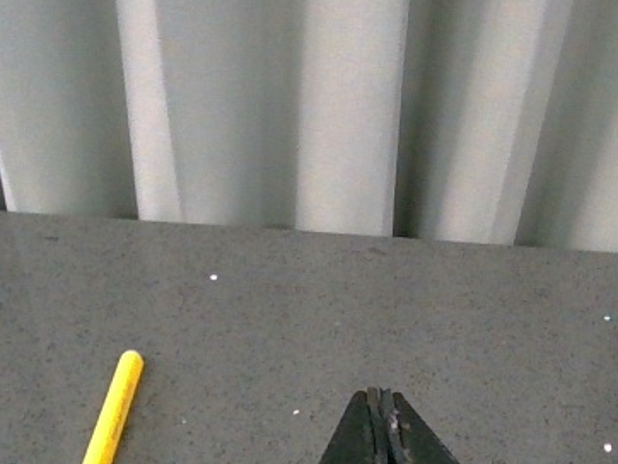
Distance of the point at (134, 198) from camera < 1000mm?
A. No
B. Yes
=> B.
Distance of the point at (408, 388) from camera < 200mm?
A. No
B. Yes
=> A.
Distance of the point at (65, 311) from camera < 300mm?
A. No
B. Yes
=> A.
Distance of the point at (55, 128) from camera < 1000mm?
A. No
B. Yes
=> B.
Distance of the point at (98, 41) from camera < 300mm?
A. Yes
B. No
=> B.
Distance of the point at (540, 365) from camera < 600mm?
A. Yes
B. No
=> A.
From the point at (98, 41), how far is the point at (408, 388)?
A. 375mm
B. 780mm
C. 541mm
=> A.
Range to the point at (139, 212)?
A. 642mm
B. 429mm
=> A.
